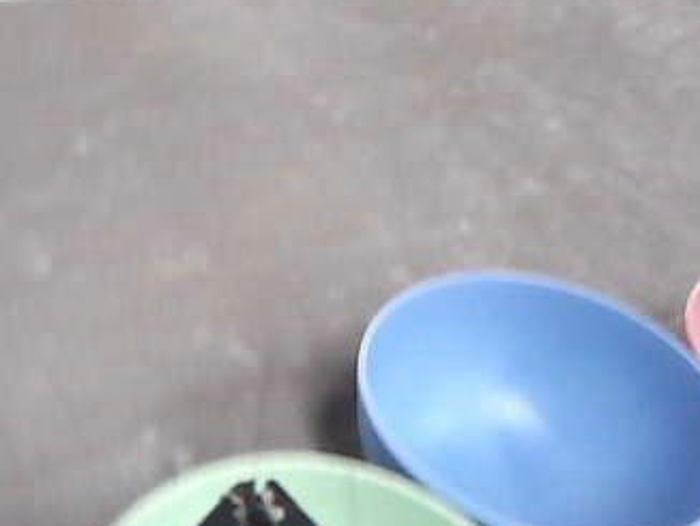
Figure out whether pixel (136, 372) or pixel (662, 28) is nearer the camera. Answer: pixel (136, 372)
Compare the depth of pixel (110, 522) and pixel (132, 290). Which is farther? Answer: pixel (132, 290)
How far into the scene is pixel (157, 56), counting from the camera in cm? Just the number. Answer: 71.6
